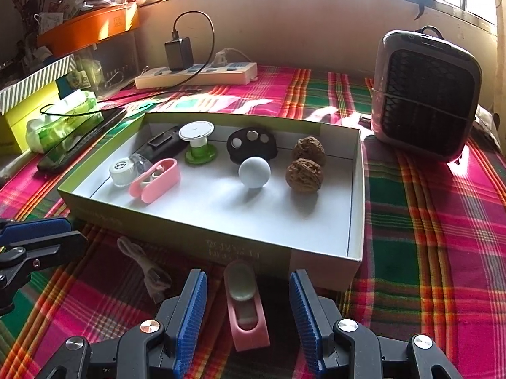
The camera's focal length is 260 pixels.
Of the two, the tablecloth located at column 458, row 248 and the green-and-white spool, the one nearest the camera is the tablecloth.
Lengthwise, the pink case comes in at around 5.0 centimeters.
The picture puts the pink case at a depth of 20.8 centimeters.
